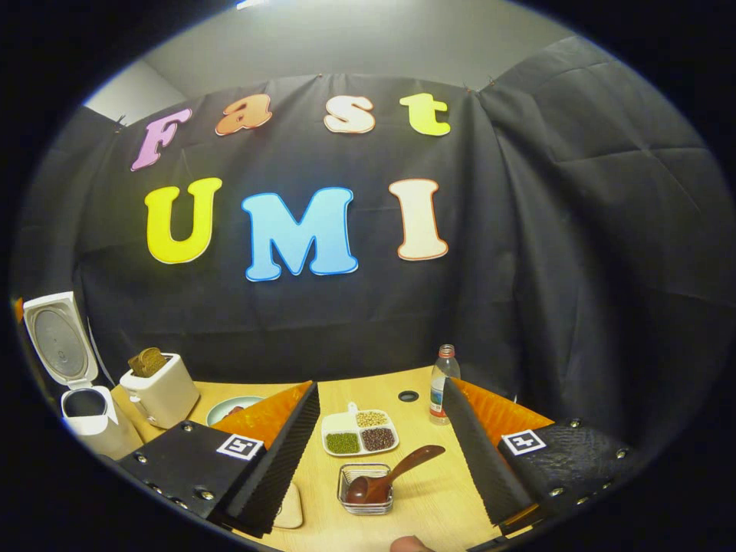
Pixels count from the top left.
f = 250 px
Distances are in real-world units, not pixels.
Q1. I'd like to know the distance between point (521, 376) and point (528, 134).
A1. Somewhere around 1.008 m.

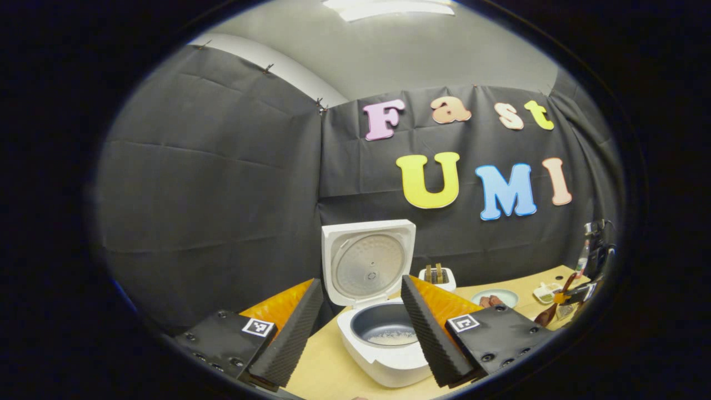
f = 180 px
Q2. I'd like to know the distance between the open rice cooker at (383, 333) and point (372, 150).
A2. Somewhere around 1.095 m.

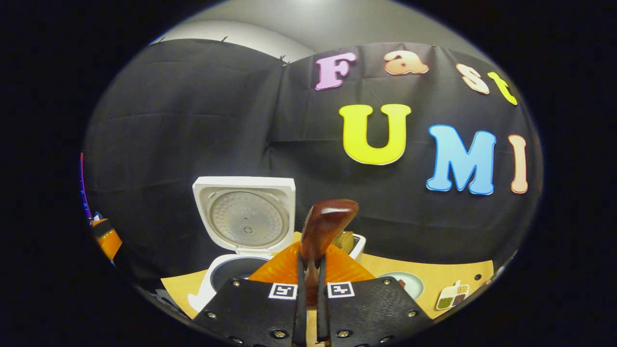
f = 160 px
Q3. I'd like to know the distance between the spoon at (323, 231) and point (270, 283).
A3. Somewhere around 0.047 m.

